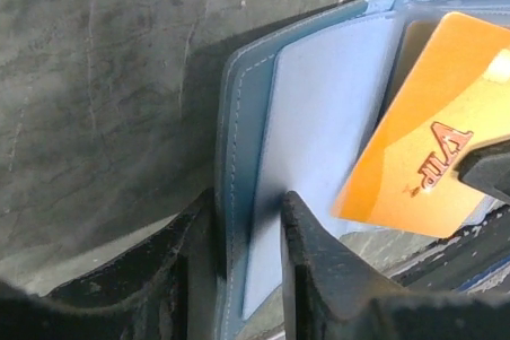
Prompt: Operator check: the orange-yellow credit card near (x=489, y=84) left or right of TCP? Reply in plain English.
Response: From the hand's current position, the orange-yellow credit card near (x=489, y=84) is to the right.

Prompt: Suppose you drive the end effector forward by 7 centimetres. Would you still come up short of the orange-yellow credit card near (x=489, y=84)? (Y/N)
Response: N

